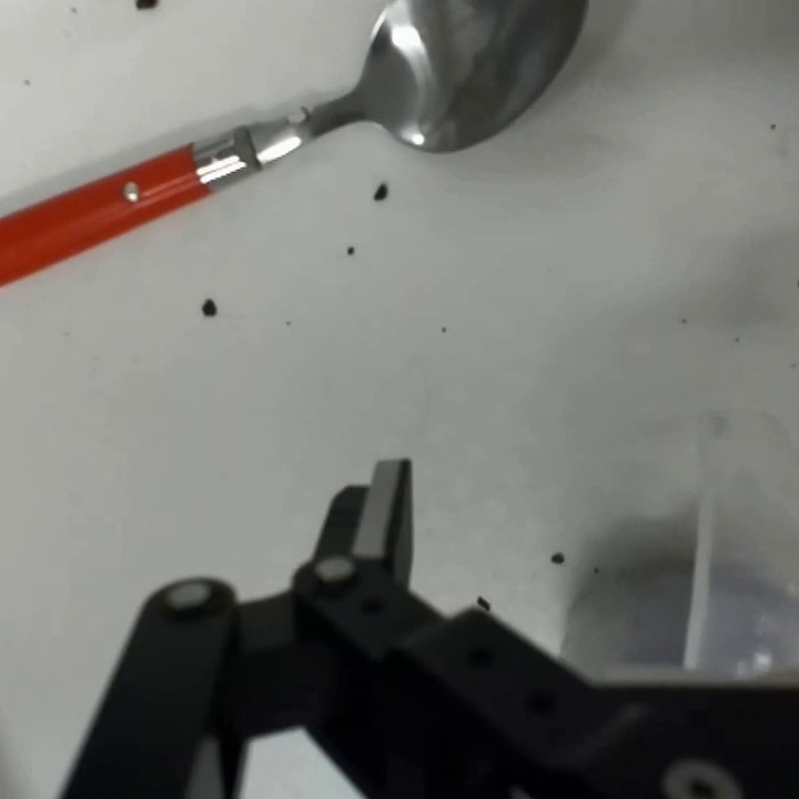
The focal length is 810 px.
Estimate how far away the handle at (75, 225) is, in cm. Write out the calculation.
Physical size ~ 1.5 cm
Edge pixels: (63, 194), (85, 249)
Size in the image = sqrt((85 - 63)**2 + (249 - 194)**2) = 59 px
Distance = focal length * physical size / size in the image = 810 * 1.5 / 59 = 20.6 cm
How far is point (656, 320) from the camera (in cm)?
21.4
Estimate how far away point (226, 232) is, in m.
0.23
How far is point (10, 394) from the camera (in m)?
0.25
